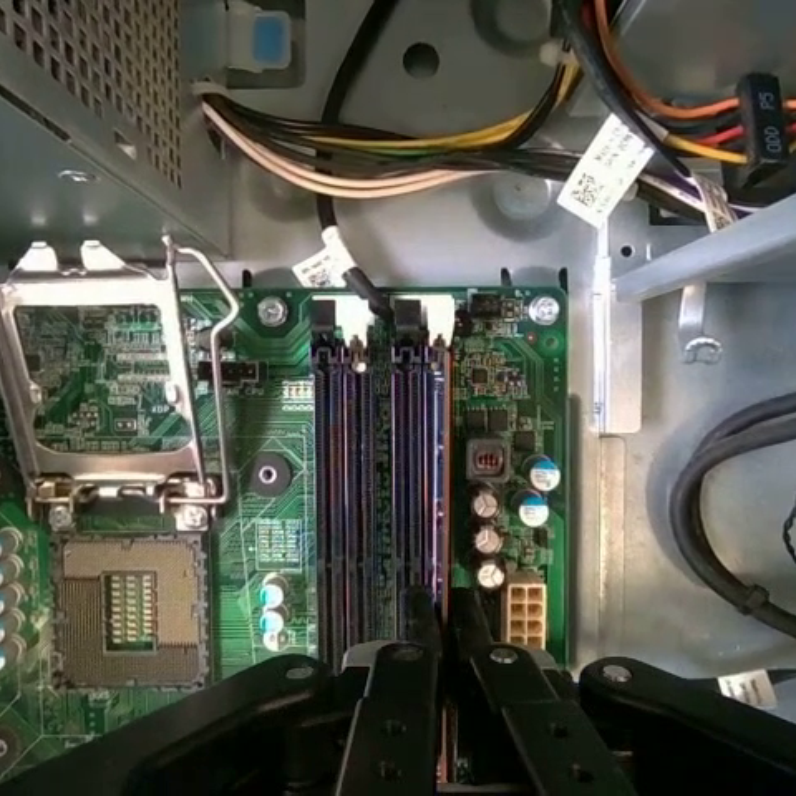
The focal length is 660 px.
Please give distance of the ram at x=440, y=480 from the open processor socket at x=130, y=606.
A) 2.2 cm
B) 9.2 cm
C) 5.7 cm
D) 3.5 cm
B

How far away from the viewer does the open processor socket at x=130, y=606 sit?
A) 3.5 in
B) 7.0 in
B

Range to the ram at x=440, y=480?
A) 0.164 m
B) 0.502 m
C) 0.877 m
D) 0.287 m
A

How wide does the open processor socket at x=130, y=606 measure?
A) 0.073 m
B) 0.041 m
B

